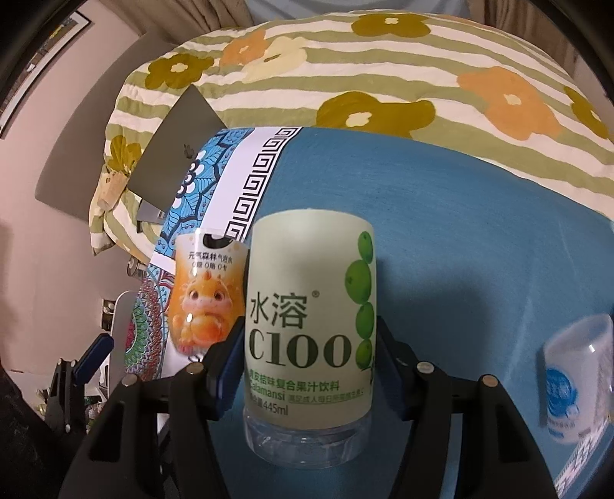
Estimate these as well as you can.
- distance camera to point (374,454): 12.5 cm
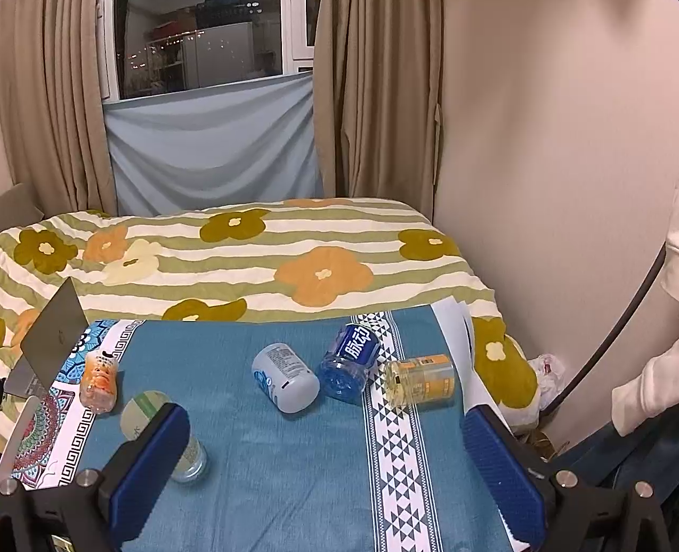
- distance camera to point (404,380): 37.5 cm
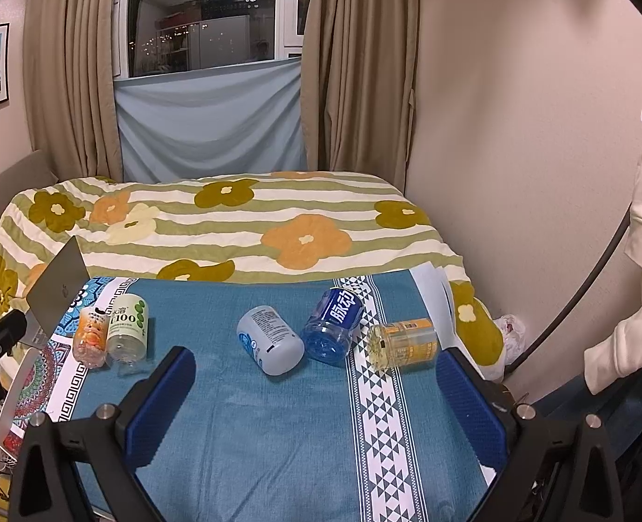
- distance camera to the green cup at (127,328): 31.7 cm
